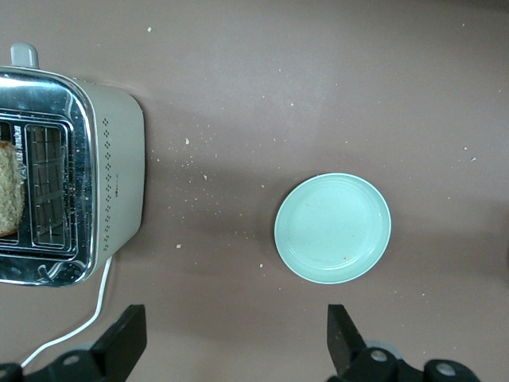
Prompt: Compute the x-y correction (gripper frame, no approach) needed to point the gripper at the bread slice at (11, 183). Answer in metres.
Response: To line the gripper up with the bread slice at (11, 183) in its own frame, it should move 0.262 m left and 0.059 m up.

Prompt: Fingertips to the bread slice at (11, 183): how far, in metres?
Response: From the fingertips, the distance to the bread slice at (11, 183) comes to 0.323 m.

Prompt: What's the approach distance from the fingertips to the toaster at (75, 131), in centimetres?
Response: Ignoring sideways offset, the toaster at (75, 131) is ahead of the fingertips along the tool axis by 16.9 cm.

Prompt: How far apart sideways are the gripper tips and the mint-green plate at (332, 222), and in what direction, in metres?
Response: The off-center distance of the mint-green plate at (332, 222) from the gripper centerline is 0.141 m right.

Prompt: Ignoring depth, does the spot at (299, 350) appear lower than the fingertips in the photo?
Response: Yes.

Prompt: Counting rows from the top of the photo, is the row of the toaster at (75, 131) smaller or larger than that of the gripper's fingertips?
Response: The row number is smaller for the toaster at (75, 131).

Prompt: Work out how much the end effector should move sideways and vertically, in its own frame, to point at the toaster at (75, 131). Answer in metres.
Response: The alignment correction needed for the toaster at (75, 131) in the gripper frame is 0.182 m left and 0.114 m up.

